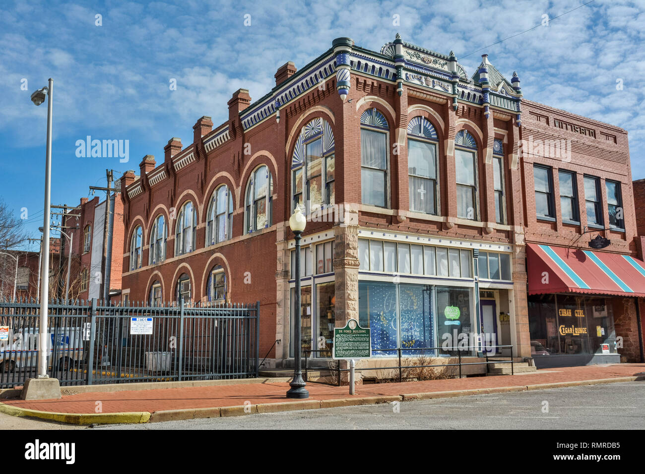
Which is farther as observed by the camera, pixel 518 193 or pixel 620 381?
pixel 518 193

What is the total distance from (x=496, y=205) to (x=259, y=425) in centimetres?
1476

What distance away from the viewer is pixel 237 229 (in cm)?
2372

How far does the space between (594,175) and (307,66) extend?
520 inches

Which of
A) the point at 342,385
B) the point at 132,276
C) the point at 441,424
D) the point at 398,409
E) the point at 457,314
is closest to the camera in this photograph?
the point at 441,424

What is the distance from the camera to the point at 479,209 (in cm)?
2033

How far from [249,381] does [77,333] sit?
6.15m

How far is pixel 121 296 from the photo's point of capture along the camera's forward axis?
3653 cm

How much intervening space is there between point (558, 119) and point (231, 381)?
16835mm

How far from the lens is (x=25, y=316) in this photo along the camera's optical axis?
1327cm

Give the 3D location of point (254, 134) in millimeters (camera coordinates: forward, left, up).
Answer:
(23297, 2805, 4264)

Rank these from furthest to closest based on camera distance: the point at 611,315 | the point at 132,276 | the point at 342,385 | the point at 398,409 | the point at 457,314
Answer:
the point at 132,276, the point at 611,315, the point at 457,314, the point at 342,385, the point at 398,409

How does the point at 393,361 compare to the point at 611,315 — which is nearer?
the point at 393,361

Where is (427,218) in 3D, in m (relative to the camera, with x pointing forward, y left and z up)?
(18.75, -3.51, 0.62)

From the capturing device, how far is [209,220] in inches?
1047

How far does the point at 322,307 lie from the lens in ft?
59.5

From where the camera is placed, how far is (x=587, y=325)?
22266mm

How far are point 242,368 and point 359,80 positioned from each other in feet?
32.1

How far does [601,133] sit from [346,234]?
1426cm

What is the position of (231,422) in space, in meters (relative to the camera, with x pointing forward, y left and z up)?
(9.70, 1.57, -3.20)

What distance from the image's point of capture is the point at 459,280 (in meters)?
19.2

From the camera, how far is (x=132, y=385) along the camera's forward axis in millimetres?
13828

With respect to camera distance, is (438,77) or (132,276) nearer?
(438,77)
